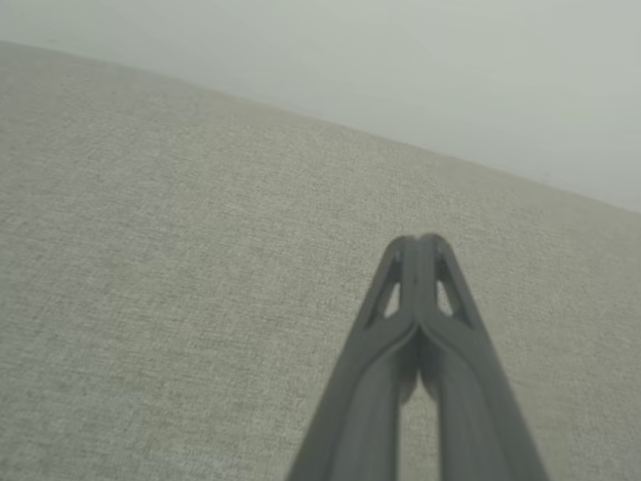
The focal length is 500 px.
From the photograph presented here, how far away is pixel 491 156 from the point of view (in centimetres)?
64.2

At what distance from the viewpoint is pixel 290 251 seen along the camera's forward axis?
0.30 metres

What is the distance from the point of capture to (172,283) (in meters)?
0.27

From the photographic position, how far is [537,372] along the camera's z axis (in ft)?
0.84

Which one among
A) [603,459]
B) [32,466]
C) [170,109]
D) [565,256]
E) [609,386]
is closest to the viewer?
[32,466]

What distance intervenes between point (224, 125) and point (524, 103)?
381 mm

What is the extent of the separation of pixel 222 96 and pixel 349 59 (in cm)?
19.7

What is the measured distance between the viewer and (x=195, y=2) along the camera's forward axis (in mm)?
596

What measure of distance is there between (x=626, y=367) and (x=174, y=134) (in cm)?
33.5

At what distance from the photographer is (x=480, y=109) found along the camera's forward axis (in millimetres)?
609

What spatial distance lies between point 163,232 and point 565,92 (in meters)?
0.51

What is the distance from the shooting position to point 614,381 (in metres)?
0.26

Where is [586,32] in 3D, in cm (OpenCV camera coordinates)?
(30.9, -24.8, 53.4)

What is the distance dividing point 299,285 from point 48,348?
4.32 inches

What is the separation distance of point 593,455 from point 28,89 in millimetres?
433

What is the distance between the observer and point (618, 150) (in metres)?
0.61

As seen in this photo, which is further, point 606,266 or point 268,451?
point 606,266

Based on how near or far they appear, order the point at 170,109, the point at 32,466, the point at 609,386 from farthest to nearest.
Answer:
the point at 170,109, the point at 609,386, the point at 32,466

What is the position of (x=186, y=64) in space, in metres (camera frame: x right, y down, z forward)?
(-0.156, -0.211, 0.639)

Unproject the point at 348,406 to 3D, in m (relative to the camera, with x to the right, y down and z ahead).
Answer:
(0.004, 0.022, 0.068)

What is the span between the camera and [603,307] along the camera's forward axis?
12.27 inches

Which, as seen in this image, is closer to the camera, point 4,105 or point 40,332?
point 40,332

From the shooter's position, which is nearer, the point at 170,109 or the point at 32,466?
the point at 32,466
